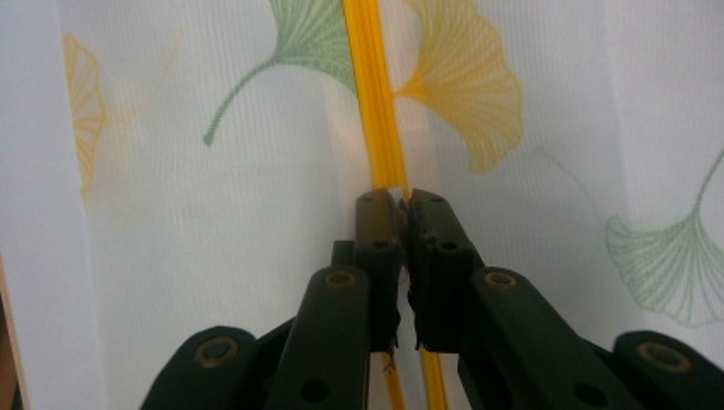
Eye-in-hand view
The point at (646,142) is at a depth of 11.7 cm.
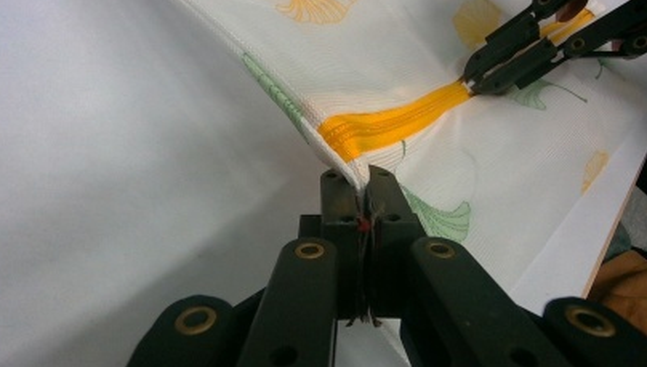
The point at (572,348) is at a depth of 5.0 cm.
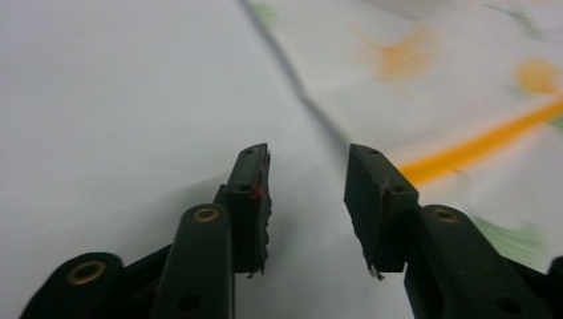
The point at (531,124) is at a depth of 19.8 cm.
